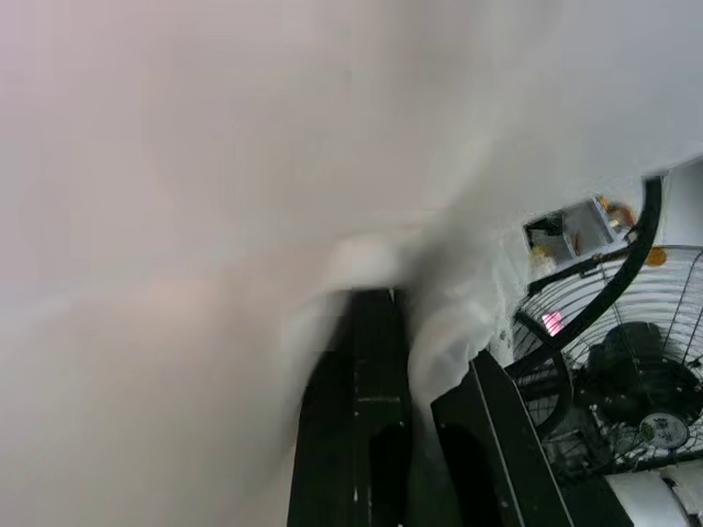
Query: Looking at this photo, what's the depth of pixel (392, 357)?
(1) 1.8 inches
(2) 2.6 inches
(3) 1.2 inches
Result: (2) 2.6 inches
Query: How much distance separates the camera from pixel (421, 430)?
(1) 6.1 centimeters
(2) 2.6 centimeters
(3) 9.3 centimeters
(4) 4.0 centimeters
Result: (1) 6.1 centimeters
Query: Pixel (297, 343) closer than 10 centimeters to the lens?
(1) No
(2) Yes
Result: (2) Yes
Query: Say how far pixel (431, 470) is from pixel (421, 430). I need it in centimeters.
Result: 0.6 centimeters
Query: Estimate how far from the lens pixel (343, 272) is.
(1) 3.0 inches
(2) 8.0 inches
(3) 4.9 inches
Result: (1) 3.0 inches
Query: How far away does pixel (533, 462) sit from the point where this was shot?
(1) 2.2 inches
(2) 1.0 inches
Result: (1) 2.2 inches
